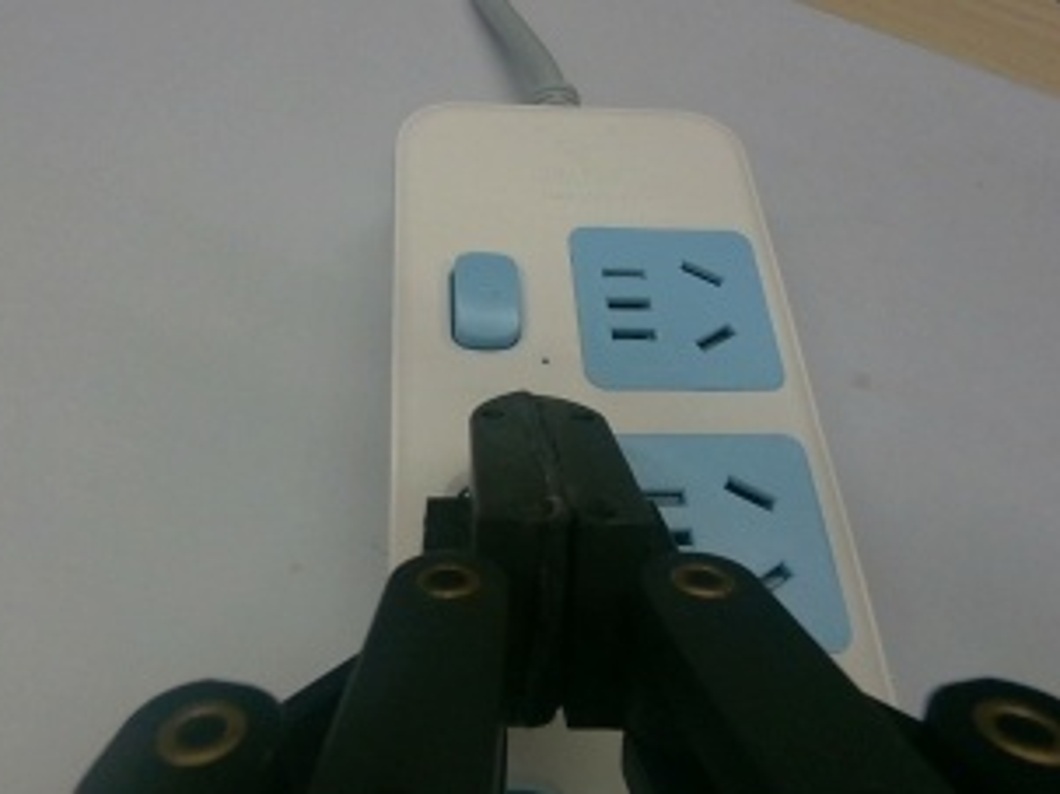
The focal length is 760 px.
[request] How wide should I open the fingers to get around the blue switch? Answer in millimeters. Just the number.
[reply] 11
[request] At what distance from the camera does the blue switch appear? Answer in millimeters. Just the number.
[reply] 127
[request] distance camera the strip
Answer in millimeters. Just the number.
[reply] 144
